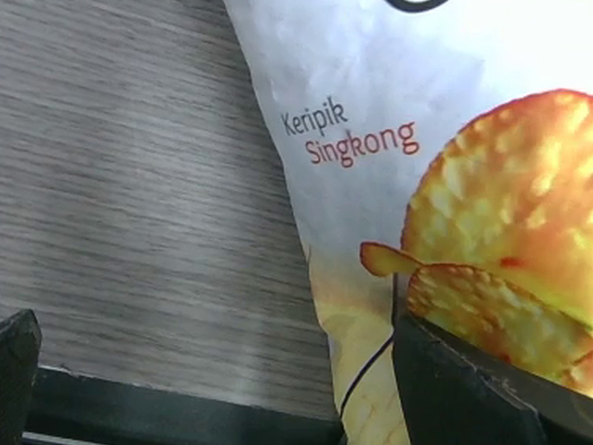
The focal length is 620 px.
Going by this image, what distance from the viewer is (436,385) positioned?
0.13m

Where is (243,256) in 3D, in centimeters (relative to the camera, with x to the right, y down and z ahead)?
(-1.6, 1.0, 18.8)

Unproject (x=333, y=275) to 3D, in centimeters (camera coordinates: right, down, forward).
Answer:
(0.8, 1.3, 14.9)

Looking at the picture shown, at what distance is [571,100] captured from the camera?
0.12m

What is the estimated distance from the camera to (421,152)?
0.413 ft

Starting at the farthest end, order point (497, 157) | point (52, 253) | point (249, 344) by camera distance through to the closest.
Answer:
point (249, 344) → point (52, 253) → point (497, 157)

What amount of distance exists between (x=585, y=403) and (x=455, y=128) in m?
0.05

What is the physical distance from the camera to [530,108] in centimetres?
11.7

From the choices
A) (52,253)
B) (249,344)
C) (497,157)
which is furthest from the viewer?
(249,344)

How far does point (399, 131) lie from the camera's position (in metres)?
0.13

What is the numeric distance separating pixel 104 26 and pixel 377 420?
0.13m

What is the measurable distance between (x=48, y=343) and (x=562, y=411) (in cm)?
13.6

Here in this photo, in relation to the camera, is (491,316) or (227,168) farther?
(227,168)

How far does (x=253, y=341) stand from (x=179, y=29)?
0.313ft

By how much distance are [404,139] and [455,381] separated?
0.05 metres

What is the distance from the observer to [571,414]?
9.1 centimetres

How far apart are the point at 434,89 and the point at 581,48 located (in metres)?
0.03

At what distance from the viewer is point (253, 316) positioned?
19.0 cm

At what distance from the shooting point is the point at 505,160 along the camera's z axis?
11.8 cm

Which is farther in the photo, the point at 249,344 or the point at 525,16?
the point at 249,344

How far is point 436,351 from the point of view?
0.418 feet

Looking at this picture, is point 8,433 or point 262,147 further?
point 262,147

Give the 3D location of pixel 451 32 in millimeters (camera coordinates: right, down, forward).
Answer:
(29, -36, 122)
